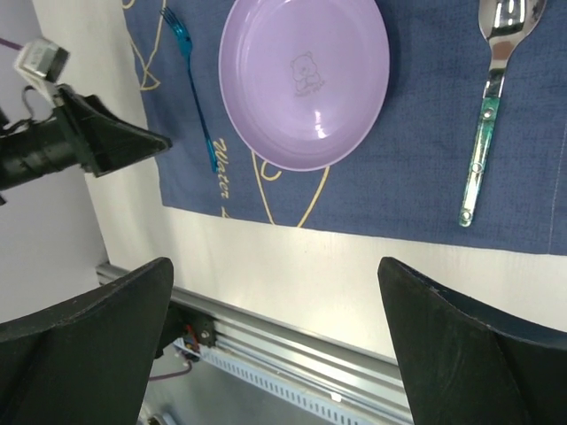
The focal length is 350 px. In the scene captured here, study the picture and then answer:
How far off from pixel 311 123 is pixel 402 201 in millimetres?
128

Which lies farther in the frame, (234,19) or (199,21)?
(199,21)

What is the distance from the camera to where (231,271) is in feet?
1.81

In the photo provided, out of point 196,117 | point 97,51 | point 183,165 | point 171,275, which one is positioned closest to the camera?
point 171,275

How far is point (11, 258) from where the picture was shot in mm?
708

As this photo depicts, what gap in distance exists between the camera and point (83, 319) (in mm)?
82

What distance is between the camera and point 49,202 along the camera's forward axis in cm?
75.0

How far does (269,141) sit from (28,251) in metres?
0.64

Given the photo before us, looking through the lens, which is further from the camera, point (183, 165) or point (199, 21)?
point (183, 165)

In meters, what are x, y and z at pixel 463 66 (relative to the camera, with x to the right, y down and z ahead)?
(0.149, -0.123, 0.283)

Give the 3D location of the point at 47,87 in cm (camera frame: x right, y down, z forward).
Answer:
(-25.7, -14.0, 37.4)

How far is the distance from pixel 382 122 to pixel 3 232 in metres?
0.76

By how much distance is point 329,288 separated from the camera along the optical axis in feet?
1.47

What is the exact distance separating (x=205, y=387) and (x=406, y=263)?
1.815ft

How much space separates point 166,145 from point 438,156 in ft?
0.97

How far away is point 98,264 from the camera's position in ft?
2.82

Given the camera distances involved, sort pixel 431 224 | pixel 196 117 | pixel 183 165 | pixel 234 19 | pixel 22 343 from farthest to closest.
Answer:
pixel 183 165 → pixel 196 117 → pixel 234 19 → pixel 431 224 → pixel 22 343

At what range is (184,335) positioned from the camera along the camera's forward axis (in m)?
0.68

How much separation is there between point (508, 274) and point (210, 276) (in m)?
0.43

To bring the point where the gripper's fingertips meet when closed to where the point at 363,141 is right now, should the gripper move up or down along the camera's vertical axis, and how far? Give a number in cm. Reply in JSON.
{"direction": "up", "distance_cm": 9.6}

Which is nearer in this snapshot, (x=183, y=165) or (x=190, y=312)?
(x=183, y=165)

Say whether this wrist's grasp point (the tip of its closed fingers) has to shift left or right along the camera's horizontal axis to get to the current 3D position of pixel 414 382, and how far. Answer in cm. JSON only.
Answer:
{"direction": "right", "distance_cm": 4.6}

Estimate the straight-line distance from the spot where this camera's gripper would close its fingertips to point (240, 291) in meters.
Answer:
0.42

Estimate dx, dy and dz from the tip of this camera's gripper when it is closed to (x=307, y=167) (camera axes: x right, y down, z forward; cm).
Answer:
(3.0, -7.2, 22.6)

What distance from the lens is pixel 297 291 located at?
484 mm

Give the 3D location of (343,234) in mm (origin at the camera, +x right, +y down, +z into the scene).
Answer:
(70, 22, 409)

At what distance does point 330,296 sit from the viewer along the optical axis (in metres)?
0.45
